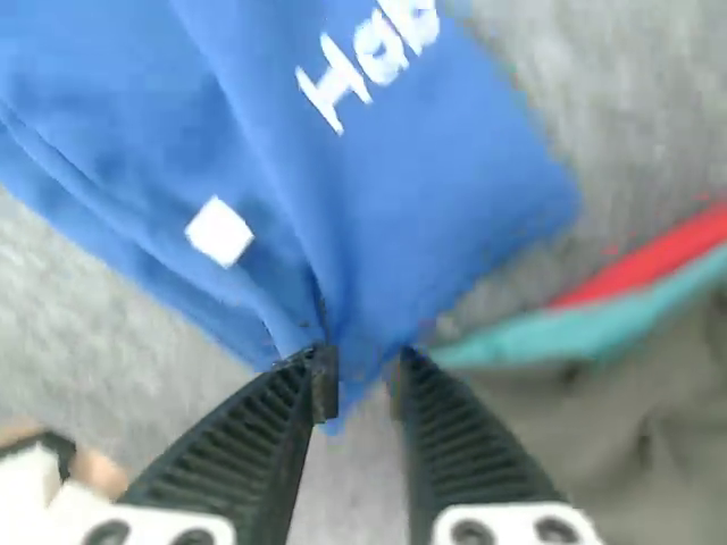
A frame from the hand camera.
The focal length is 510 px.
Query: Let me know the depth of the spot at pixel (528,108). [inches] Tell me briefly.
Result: Somewhere near 7.3 inches.
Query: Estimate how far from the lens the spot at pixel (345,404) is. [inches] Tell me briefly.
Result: Around 8.9 inches.
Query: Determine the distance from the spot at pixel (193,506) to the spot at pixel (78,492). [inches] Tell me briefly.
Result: 7.6 inches or so.
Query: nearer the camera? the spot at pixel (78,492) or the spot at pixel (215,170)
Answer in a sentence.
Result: The spot at pixel (215,170) is the nearer one.
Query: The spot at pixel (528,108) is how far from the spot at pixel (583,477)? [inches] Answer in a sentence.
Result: They're about 5.4 inches apart.
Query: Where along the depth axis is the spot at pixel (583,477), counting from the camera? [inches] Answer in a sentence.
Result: Its depth is about 7.4 inches.
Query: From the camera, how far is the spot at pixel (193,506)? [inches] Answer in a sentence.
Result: That's 3.1 inches.
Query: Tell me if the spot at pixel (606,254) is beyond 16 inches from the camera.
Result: No.
